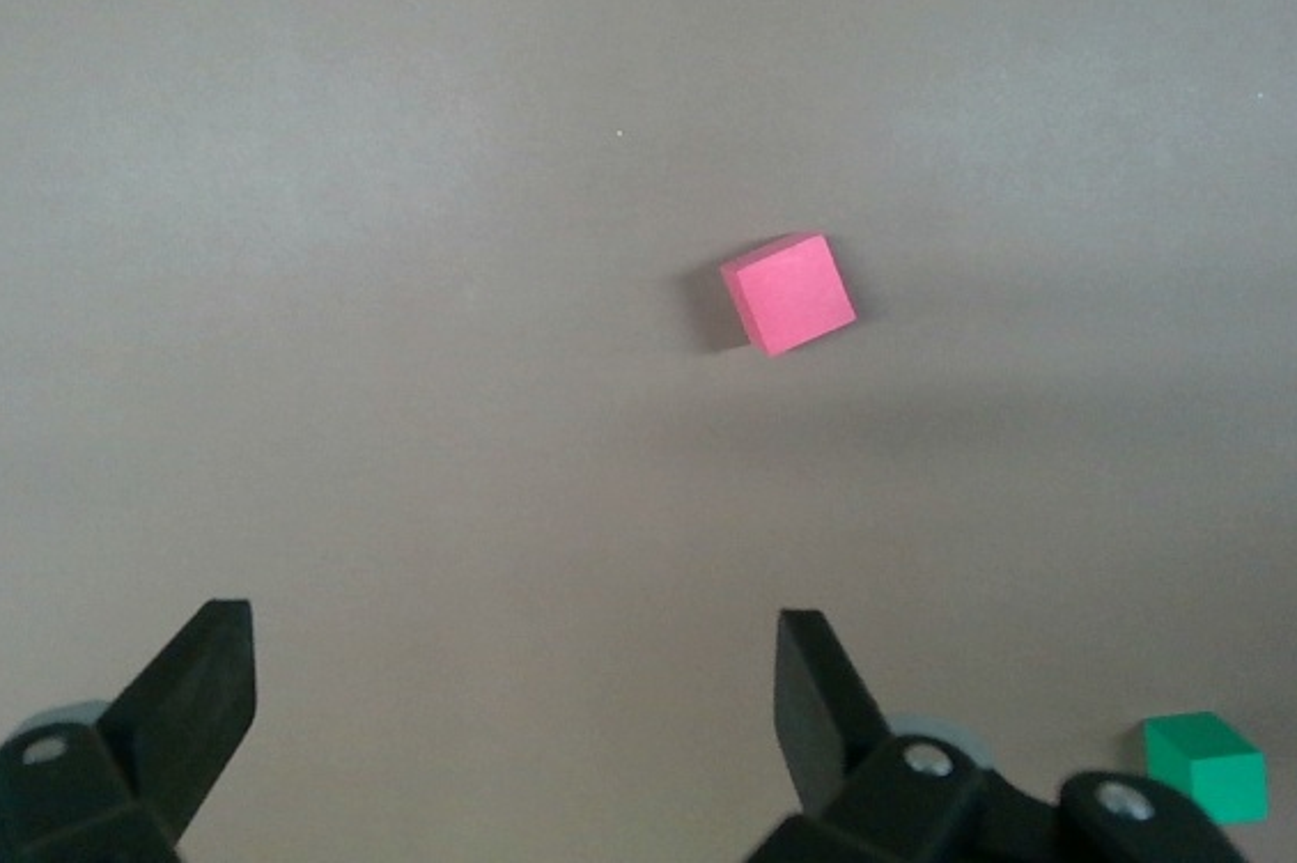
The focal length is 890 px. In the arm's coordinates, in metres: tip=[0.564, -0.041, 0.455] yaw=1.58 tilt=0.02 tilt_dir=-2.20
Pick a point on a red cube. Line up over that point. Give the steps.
Red cube: at (790, 290)
Spot straight below the gripper: (569, 361)
Gap right in the picture: about 0.140 m
Gap up in the picture: about 0.049 m
Picture right, in the arm's axes = (cos(yaw), sin(yaw)) = (cos(1.58), sin(1.58)) = (-0.009, 1.000)
Picture up, in the arm's axes = (-sin(yaw), cos(yaw)) = (-1.000, -0.009)
Move = gap right * picture right + gap up * picture up = 0.140 * (-0.009, 1.000) + 0.049 * (-1.000, -0.009) = (-0.050, 0.140) m
New position = tip + move = (0.564, -0.041) + (-0.050, 0.140) = (0.514, 0.099) m
Length of the move = sqrt((-0.050)^2 + 0.140^2) = 0.149 m
Lined up already (within 0.02 m)? 0.149 >= 0.02, so no
